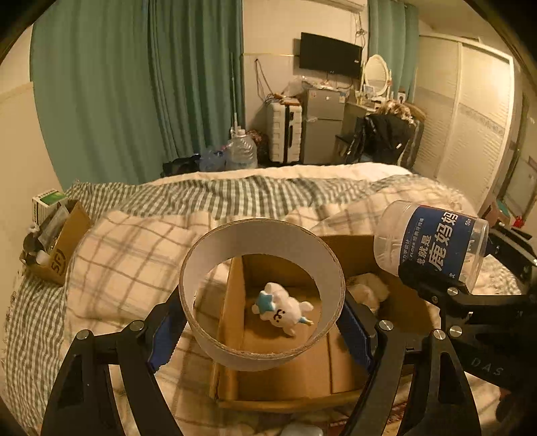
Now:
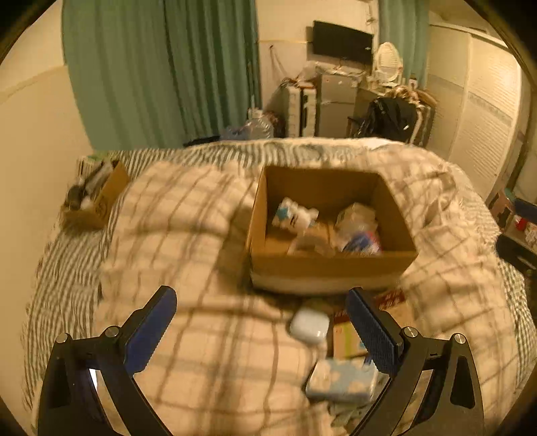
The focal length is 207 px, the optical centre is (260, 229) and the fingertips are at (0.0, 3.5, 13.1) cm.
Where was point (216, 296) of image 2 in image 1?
[186, 426]
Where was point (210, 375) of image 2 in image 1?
out of view
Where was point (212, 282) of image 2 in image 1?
[179, 407]
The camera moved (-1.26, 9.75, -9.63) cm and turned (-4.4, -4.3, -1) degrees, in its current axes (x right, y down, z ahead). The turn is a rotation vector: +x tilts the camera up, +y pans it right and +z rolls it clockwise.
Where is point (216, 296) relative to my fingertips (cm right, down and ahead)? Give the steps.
Same point in image 1: (186, 426)
Lens distortion: too large to triangulate
Estimated depth ≈ 22.9 cm
Right of the camera ≈ -5.0 cm
Down from the camera ≈ 7.8 cm
Offset = (right, down, depth) - fingertips = (-5.0, 7.8, 22.9) - (0.0, 3.5, 13.1) = (-5.0, 4.3, 9.8) cm
Would closing now pinch that exact spot? no
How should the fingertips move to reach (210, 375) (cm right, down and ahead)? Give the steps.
Same point in image 1: out of view, so can't triangulate
Estimated depth ≈ 15.9 cm
Right of the camera ≈ -4.8 cm
Down from the camera ≈ 14.1 cm
Offset = (right, down, depth) - fingertips = (-4.8, 14.1, 15.9) - (0.0, 3.5, 13.1) = (-4.8, 10.6, 2.8) cm
Would closing now pinch that exact spot? no
